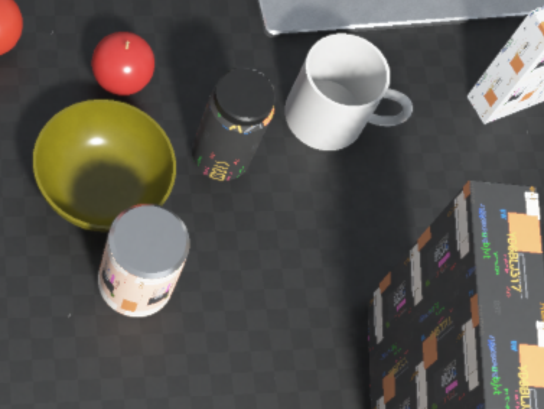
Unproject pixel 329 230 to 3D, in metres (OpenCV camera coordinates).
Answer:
(0.059, 0.027, 1.256)

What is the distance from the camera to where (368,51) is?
1260 millimetres

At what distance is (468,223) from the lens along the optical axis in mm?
984

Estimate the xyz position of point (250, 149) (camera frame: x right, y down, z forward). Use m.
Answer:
(-0.021, -0.054, 1.196)

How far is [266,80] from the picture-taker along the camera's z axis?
45.65 inches

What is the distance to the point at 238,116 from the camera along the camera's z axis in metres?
1.136

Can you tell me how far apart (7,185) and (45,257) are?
8.6cm

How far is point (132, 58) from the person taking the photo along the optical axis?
1.221 m

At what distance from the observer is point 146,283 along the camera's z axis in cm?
108.6

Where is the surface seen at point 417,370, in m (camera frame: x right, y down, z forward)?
(0.126, 0.144, 1.064)

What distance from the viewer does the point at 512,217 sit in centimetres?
98.5

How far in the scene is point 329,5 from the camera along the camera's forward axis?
1.359 m

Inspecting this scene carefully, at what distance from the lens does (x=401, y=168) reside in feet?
4.286
